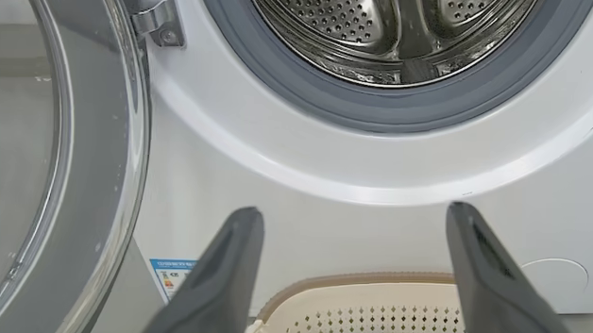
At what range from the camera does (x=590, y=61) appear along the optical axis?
0.353m

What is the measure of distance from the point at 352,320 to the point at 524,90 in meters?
0.304

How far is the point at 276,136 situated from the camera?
0.442 metres

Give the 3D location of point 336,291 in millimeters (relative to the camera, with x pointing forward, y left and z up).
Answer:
(495, -43, -132)

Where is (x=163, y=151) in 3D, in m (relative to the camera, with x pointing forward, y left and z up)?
(0.443, 0.119, 0.014)

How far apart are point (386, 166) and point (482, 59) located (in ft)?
0.445

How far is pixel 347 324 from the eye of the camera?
20.30 inches

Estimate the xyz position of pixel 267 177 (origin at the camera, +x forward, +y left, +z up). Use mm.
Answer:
(451, 26, -11)

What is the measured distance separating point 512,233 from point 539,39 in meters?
0.210

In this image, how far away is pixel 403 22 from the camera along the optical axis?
26.78 inches

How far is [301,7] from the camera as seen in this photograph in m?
0.669

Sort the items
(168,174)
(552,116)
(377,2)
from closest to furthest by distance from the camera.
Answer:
(552,116) → (168,174) → (377,2)

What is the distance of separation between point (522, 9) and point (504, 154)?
135 mm

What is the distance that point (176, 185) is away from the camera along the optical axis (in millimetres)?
468

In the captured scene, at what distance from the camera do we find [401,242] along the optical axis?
0.489m

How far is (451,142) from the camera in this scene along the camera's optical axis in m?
0.424

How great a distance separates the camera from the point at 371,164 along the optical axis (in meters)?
0.450

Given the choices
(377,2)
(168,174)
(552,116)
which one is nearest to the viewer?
(552,116)

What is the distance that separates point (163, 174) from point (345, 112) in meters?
0.181

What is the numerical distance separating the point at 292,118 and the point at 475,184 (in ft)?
0.620

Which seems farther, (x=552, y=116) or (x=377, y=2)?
(x=377, y=2)

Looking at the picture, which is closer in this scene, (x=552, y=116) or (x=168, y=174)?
(x=552, y=116)
